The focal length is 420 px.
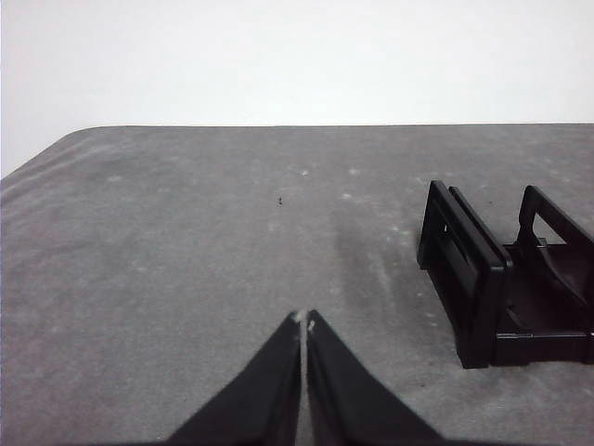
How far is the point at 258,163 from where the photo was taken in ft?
1.901

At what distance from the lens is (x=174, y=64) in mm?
660

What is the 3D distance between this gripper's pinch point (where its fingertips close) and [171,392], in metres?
0.172

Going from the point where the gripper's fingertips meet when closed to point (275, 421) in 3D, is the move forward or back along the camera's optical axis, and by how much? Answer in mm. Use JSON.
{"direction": "back", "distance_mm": 44}

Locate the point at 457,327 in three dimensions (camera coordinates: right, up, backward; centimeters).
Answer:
(10.6, -7.2, -29.4)

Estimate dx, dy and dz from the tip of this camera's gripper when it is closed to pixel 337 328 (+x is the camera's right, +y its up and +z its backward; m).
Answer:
(0.023, -0.046, -0.179)

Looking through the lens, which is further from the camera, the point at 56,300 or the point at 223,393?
the point at 56,300

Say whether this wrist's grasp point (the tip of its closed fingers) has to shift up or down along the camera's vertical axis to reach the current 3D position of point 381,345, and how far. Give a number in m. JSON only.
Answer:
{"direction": "down", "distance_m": 0.054}

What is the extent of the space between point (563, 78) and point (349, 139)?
1.178 feet

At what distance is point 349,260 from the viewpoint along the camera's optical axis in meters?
0.376

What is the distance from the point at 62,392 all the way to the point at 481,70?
0.686 meters

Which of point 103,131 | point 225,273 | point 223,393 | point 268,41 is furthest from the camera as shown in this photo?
point 103,131

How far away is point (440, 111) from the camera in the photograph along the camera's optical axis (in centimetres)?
69.9

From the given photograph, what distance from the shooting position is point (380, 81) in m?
0.674

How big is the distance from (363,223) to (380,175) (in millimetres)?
127

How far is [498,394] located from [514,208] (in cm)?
26.1

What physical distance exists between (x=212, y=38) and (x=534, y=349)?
0.593m

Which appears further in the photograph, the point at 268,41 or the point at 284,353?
the point at 268,41

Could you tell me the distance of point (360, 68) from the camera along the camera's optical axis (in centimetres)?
66.5

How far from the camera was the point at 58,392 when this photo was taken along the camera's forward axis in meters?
0.257

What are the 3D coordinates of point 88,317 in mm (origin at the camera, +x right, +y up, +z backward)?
(-160, -70, -314)

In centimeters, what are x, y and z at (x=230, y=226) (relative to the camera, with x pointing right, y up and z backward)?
(-7.5, -0.3, -42.9)

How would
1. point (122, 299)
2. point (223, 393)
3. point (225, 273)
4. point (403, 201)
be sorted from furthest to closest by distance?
point (403, 201), point (225, 273), point (122, 299), point (223, 393)

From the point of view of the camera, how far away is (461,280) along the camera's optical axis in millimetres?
282

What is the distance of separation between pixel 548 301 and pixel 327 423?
293 mm

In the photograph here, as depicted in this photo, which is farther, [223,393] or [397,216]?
[397,216]

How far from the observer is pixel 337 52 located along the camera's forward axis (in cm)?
65.4
